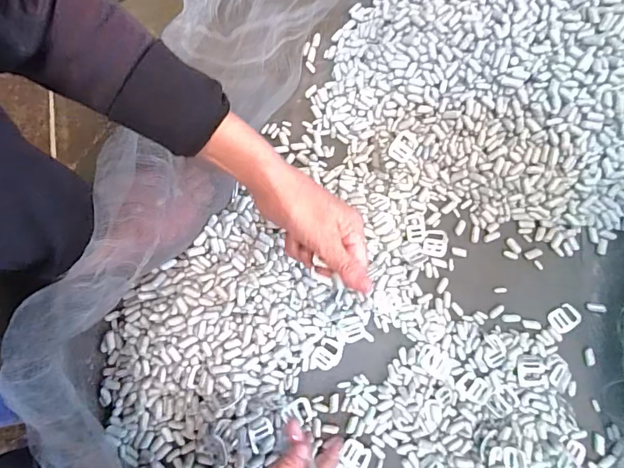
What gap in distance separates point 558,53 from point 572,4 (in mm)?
59

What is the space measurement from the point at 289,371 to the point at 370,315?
109mm

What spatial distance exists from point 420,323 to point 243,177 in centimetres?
26.6

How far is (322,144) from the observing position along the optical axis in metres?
0.536

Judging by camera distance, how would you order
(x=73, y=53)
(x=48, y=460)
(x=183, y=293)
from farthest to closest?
(x=183, y=293) > (x=48, y=460) > (x=73, y=53)

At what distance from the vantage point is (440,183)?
0.515 metres

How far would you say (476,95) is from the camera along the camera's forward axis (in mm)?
478

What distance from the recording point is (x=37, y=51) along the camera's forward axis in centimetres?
27.9

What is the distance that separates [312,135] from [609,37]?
32.4cm

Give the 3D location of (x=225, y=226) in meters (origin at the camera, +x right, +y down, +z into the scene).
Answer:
(-0.096, -0.008, 0.489)

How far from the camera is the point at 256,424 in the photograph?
45.5cm

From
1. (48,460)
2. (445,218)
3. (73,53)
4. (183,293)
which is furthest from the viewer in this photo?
(445,218)

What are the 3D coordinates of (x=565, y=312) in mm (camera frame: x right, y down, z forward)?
(285, 88, 493)

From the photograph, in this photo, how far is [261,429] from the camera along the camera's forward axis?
45.9cm

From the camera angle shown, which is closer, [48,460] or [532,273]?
[48,460]

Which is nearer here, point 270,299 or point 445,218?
point 270,299

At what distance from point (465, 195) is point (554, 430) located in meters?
0.268

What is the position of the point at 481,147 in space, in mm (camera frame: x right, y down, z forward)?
(188, -97, 489)

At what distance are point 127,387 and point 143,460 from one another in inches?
3.01

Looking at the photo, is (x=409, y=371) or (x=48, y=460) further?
(x=409, y=371)

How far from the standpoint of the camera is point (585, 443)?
46.3cm

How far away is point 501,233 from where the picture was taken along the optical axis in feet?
1.674

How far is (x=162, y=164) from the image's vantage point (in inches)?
17.33
